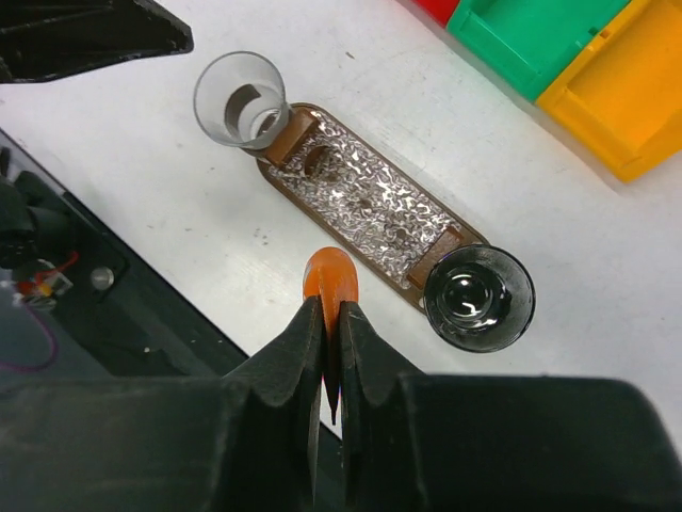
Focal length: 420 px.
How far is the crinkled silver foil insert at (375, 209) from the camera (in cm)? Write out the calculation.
True size ≈ 14.8 cm
Edges: (302, 147), (426, 251)
Apparent size = √((426 - 302)² + (251 - 147)²) = 162 px
Depth = focal length × true size / apparent size = 420 × 14.8 / 162 = 38.4 cm
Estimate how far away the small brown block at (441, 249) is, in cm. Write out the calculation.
True size ≈ 5.9 cm
Edges: (412, 284), (458, 230)
Apparent size = √((458 - 412)² + (284 - 230)²) = 71 px
Depth = focal length × true size / apparent size = 420 × 5.9 / 71 = 34.9 cm
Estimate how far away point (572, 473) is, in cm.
2.9
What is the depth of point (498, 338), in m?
0.32
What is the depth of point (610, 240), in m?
0.43
